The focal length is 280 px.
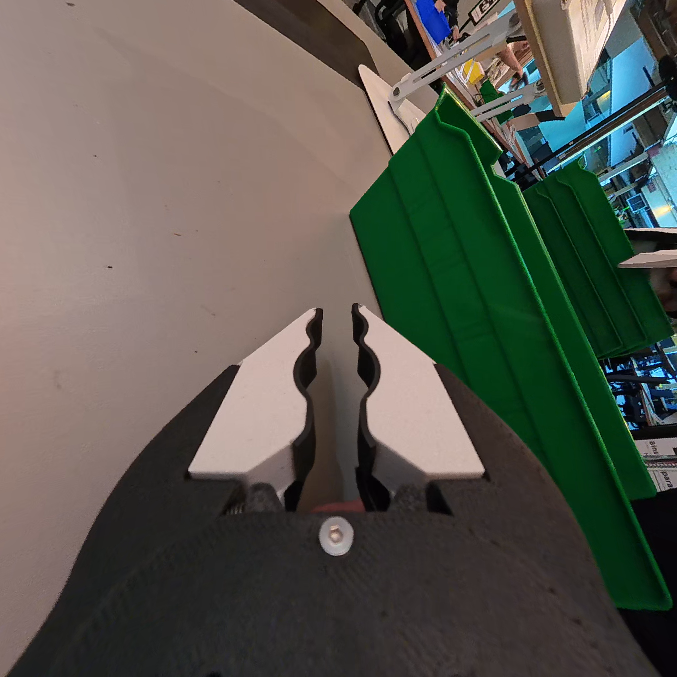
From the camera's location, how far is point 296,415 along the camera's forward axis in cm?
7.6

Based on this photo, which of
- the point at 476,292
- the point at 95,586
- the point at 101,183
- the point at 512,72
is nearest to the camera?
the point at 95,586

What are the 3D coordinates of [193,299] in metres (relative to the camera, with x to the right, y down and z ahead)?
(-0.069, -0.019, 0.134)

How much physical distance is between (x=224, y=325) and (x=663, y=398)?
21.759 feet

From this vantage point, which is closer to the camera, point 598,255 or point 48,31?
point 48,31

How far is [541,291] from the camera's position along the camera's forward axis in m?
0.23

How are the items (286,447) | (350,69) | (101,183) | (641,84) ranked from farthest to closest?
(641,84) > (350,69) > (101,183) > (286,447)

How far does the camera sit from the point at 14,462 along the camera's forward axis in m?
0.08

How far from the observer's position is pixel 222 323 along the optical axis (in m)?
0.14

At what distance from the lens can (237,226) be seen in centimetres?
16.5

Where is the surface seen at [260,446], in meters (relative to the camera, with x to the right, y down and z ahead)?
(-0.019, 0.026, 0.068)

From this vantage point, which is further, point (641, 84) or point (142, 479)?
point (641, 84)

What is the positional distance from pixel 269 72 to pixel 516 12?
23.1cm

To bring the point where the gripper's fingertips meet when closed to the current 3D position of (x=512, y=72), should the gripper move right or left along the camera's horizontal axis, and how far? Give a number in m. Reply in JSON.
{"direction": "right", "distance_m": 1.632}

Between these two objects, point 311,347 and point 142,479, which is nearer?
point 142,479

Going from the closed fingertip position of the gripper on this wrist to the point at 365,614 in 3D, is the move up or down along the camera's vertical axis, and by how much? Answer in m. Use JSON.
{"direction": "down", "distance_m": 0.055}

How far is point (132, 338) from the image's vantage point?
0.11 meters

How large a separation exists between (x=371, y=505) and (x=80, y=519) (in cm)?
12.7

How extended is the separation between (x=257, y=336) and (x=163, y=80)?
160mm

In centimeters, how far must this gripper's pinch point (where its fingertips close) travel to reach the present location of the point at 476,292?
8.3

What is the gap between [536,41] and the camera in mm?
280

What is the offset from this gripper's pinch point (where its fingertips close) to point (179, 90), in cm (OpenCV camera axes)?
(-9.5, -13.3, 1.8)

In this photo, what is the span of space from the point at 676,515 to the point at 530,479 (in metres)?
0.36

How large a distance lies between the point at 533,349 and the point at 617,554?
0.10m

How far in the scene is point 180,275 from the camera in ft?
0.44

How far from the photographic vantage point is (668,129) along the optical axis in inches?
179.64

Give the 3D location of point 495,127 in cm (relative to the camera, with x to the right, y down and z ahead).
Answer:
(154.5, -207.4, 278.7)
